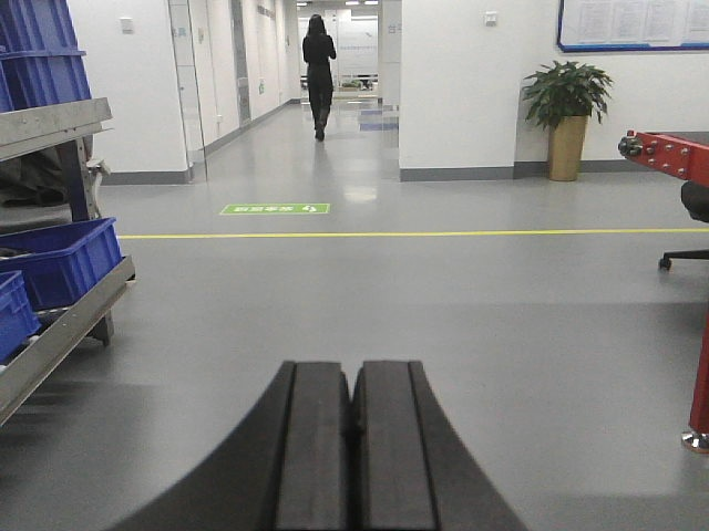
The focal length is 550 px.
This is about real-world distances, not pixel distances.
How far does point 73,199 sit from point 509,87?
3.438 metres

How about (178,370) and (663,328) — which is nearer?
(178,370)

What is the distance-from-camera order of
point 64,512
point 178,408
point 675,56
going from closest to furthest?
1. point 64,512
2. point 178,408
3. point 675,56

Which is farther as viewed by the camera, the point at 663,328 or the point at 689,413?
the point at 663,328

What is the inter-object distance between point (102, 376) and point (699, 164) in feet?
6.169

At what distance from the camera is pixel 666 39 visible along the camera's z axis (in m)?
4.320

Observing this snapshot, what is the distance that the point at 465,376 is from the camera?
5.861 feet

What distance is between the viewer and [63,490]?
53.42 inches

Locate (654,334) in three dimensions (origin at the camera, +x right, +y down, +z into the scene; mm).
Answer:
(1151, 340, 2010)

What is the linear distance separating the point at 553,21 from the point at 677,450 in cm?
375.5

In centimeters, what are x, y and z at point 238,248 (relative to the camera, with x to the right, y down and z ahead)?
(-53.9, 4.1, 303.0)

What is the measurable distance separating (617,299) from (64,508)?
6.862 feet

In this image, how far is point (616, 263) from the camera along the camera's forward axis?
2.672 meters

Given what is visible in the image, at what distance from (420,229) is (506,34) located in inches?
74.77

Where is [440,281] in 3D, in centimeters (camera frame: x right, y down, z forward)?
(47.2, 18.6, 251.6)

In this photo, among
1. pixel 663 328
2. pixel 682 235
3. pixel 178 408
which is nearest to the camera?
pixel 178 408

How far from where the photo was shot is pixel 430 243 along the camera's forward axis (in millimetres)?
3011

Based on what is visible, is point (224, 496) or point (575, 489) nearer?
point (224, 496)

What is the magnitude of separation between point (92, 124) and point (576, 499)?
1640 mm

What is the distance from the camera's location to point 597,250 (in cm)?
285.0

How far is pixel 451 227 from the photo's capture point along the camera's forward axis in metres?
3.289

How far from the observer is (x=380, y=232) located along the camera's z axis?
322.9 cm

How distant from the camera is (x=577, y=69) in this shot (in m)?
4.144
